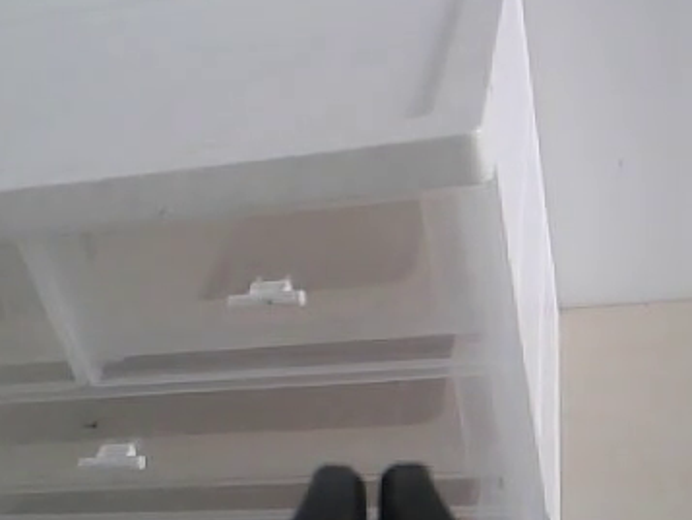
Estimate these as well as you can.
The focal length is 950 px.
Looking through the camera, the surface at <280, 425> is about 16.1 in away.
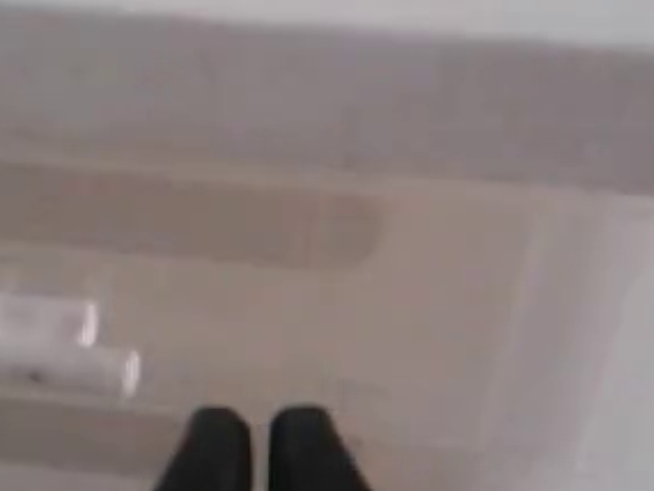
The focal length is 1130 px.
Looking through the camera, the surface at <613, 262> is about 5.3 in away.
